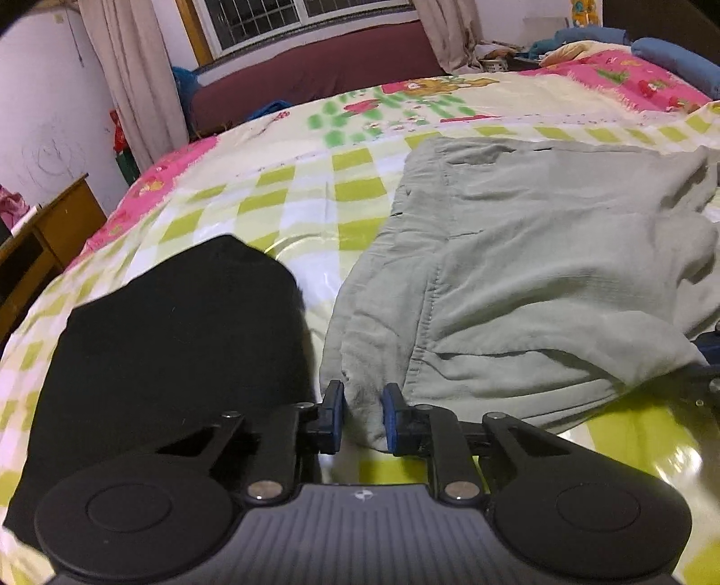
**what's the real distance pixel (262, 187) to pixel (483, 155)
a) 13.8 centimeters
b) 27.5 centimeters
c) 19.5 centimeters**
b

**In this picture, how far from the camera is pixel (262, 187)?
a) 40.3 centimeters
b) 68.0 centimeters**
a

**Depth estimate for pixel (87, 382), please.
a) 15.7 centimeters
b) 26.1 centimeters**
a

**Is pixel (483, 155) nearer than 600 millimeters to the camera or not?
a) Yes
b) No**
a

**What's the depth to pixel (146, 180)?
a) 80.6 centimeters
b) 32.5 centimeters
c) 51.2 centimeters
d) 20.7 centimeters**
a

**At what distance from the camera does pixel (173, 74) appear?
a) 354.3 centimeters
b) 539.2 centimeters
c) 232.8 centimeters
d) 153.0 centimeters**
d

